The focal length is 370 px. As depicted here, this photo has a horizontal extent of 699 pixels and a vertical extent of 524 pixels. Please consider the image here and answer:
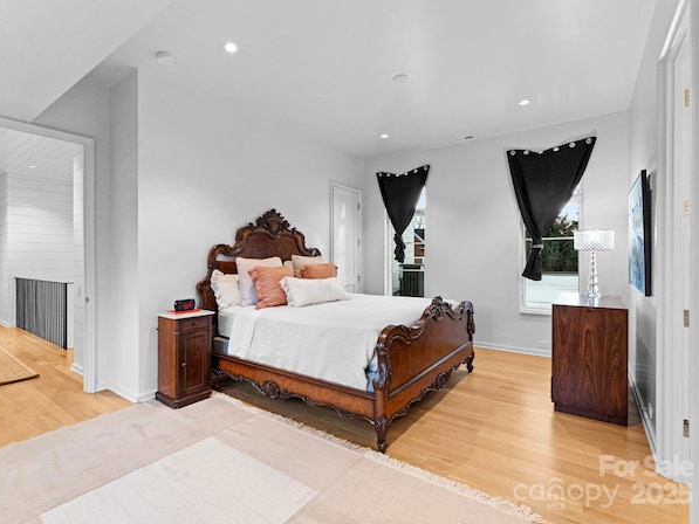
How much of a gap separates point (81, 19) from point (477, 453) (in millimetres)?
3305

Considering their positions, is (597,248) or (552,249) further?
(552,249)

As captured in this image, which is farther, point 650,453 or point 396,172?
point 396,172

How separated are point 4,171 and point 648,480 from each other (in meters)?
9.16

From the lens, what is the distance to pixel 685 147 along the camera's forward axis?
2008 mm

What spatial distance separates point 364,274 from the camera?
6124 mm

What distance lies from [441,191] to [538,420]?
3.36 metres

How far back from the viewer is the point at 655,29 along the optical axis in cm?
245

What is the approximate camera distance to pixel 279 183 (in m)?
4.51

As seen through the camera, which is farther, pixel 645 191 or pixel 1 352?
pixel 1 352

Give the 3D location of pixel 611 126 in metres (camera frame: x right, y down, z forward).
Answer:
(2.96, -1.53, 4.20)

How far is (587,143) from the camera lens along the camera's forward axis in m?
4.31

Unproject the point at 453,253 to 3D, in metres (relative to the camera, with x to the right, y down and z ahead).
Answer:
(1.48, -0.13, 5.27)

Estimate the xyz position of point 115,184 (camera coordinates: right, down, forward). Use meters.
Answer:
(-2.16, -0.72, 3.38)

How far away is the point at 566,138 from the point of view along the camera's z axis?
4483mm

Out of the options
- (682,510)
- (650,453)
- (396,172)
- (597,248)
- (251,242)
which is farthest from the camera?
(396,172)

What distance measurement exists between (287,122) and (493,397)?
3677 millimetres

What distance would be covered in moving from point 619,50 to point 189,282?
4103mm

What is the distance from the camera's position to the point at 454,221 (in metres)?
5.25

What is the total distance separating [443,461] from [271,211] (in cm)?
315

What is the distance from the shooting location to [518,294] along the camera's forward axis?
4.76m

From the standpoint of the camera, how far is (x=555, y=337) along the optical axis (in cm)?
299

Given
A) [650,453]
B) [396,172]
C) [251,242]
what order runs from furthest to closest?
1. [396,172]
2. [251,242]
3. [650,453]
